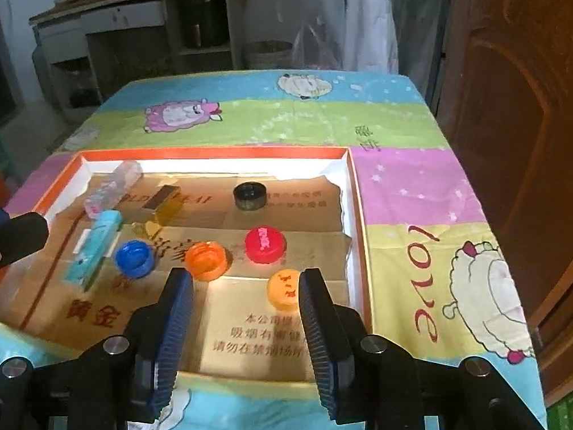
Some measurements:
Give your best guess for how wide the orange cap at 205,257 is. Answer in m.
Width-wise, the orange cap at 205,257 comes in at 0.035 metres.
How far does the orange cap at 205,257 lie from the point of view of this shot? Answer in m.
Seen from the camera, the orange cap at 205,257 lies at a depth of 0.263 metres.
